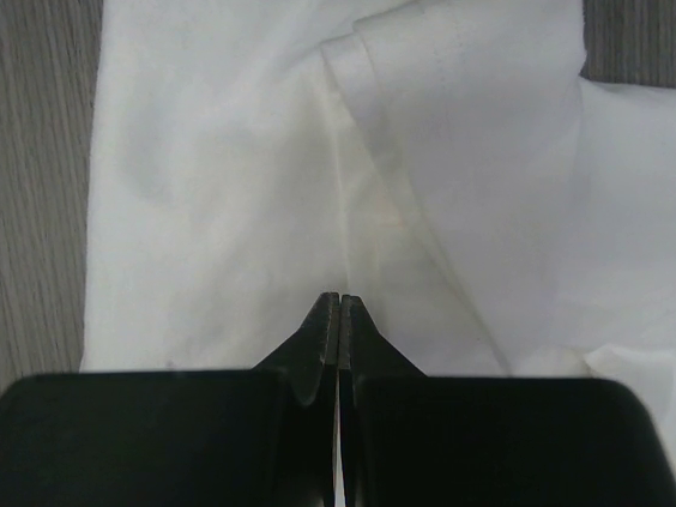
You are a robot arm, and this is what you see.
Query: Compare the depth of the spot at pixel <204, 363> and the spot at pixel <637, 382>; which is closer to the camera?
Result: spot at pixel <204, 363>
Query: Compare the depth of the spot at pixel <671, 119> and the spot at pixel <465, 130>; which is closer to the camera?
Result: spot at pixel <465, 130>
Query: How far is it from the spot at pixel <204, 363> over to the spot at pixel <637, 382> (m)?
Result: 0.17
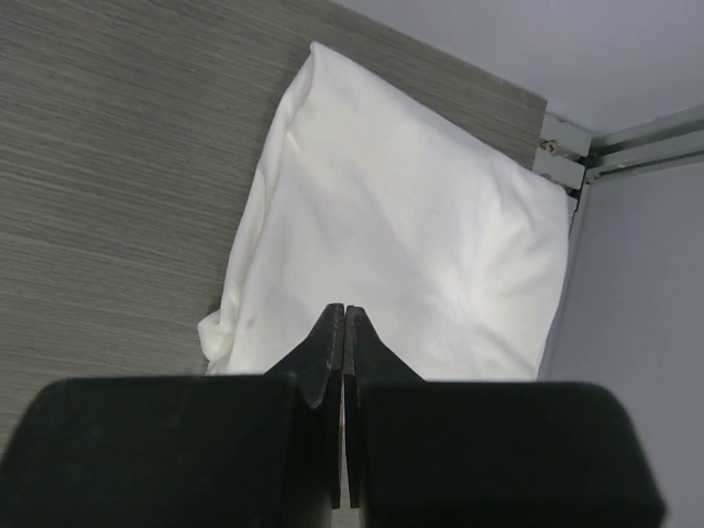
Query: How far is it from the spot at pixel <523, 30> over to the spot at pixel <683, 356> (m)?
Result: 0.24
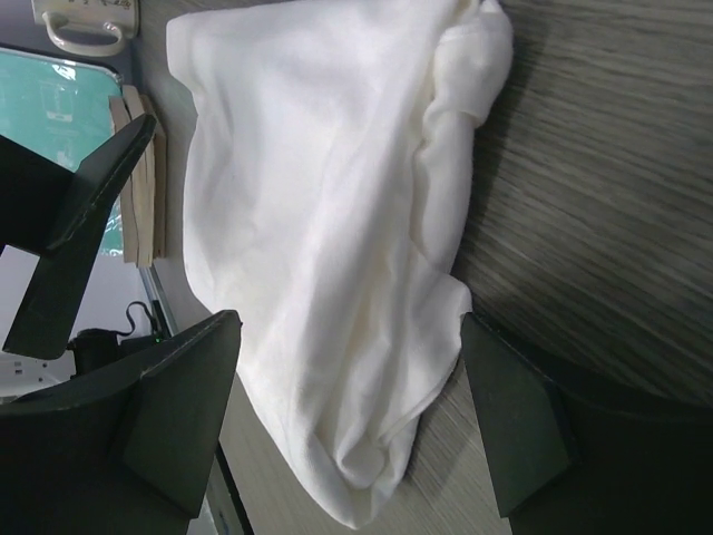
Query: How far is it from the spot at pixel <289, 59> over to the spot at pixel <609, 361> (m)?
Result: 0.16
